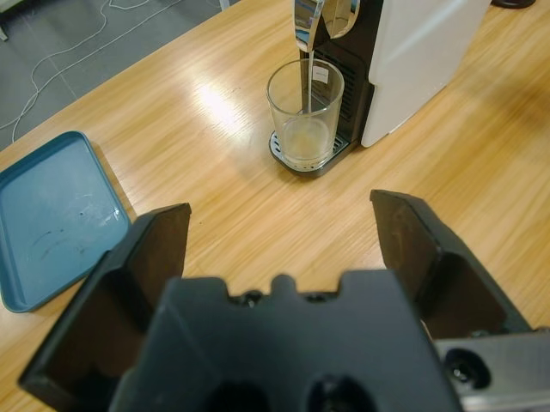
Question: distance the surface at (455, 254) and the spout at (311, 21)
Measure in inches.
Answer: 8.1

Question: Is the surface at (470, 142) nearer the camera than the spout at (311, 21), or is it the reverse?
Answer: spout at (311, 21)

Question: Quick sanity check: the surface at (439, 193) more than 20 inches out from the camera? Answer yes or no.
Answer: no

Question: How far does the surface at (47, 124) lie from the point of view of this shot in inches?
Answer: 16.3

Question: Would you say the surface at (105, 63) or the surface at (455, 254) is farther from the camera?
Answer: surface at (105, 63)

